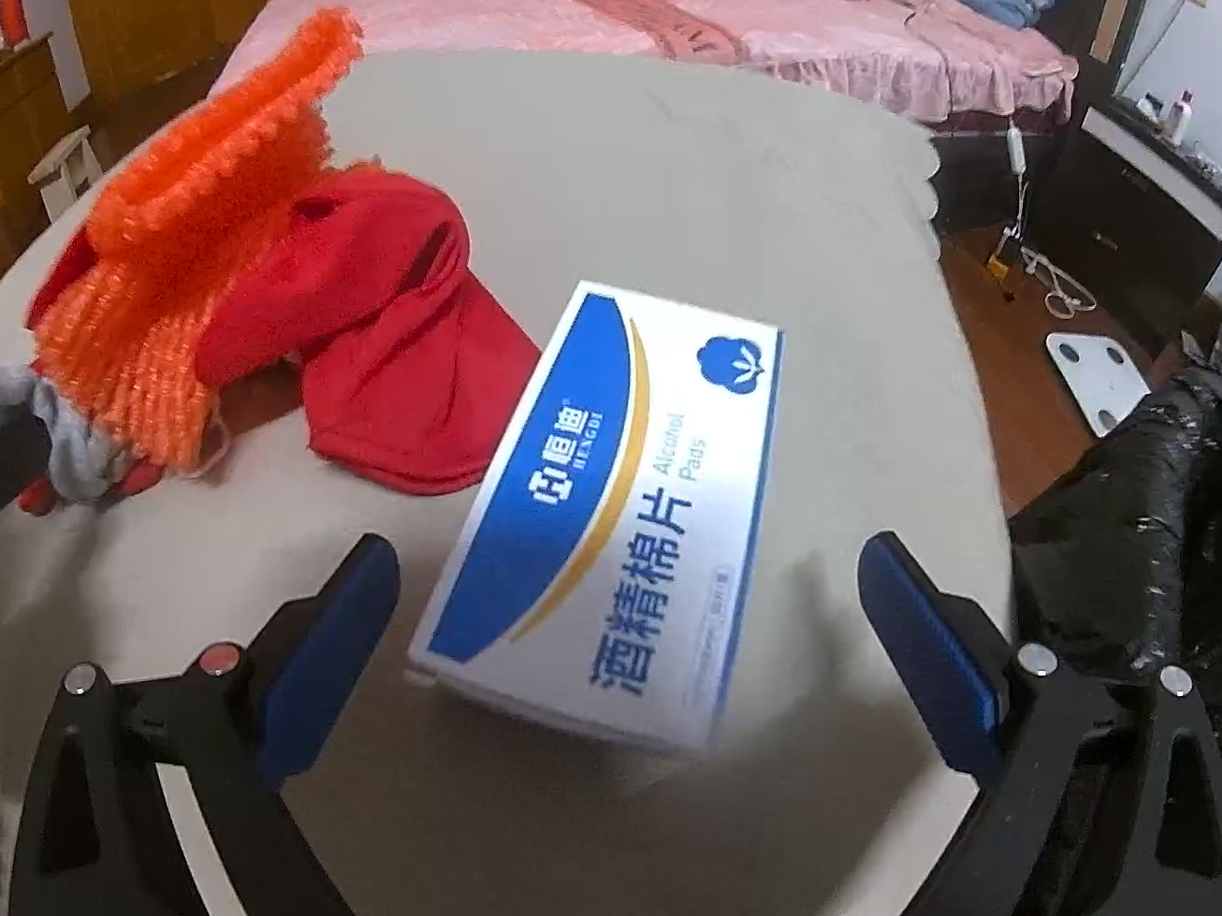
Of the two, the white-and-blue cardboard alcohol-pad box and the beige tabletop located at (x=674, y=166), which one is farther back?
the beige tabletop
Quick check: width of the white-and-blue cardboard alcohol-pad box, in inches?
2.1 in
